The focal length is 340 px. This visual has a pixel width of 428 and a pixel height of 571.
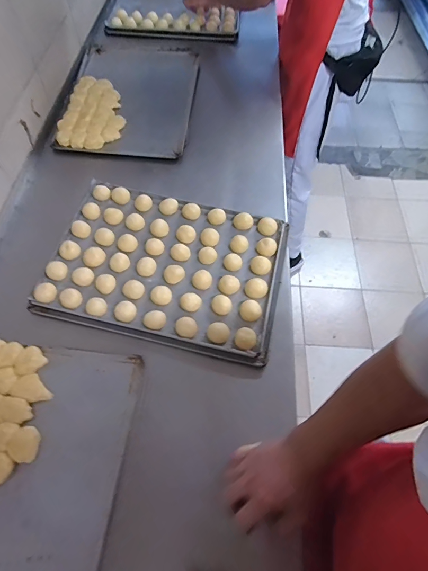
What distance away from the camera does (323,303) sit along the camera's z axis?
1.614 m

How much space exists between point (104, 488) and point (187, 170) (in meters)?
0.697

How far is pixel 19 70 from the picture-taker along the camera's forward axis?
78.1 cm

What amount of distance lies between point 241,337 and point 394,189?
1893 mm

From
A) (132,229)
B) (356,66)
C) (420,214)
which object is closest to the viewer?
(132,229)

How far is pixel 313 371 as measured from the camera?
1.440 m

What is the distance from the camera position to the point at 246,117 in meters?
0.930

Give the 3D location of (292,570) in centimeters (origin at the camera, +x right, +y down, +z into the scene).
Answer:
(10.8, 39.3, 47.1)

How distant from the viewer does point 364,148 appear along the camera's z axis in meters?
2.294

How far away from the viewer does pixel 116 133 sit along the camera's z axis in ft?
2.899

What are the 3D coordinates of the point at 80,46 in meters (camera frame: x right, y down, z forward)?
(-0.413, -0.739, 1.055)

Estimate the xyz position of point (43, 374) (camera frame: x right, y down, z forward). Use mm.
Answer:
(-290, 151, 580)

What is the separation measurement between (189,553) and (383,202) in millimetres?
2020

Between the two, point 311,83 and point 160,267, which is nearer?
point 160,267

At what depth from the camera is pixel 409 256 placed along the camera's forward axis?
1.816 meters

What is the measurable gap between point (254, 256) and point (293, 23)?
31.81 inches

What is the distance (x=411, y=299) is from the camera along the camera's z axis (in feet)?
5.427

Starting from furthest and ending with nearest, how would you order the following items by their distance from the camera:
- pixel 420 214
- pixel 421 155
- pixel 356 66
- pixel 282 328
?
pixel 421 155 → pixel 420 214 → pixel 356 66 → pixel 282 328

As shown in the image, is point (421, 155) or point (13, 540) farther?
point (421, 155)

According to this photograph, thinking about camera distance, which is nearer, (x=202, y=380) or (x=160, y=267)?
(x=202, y=380)

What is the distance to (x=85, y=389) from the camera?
57.3cm

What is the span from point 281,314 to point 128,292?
29.2 cm

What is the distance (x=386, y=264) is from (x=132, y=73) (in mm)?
1469
